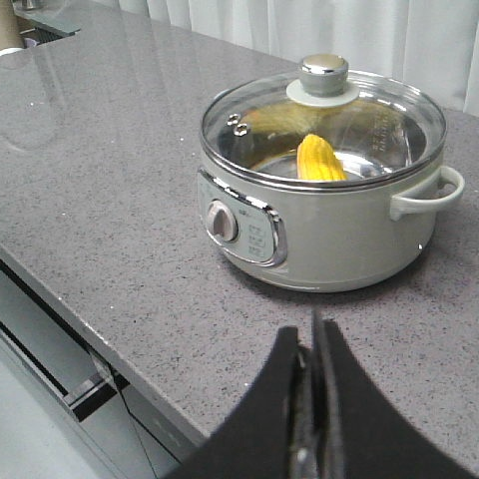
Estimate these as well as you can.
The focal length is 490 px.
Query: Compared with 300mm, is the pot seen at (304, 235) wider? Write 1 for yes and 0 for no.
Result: 0
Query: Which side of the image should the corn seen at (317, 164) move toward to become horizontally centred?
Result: left
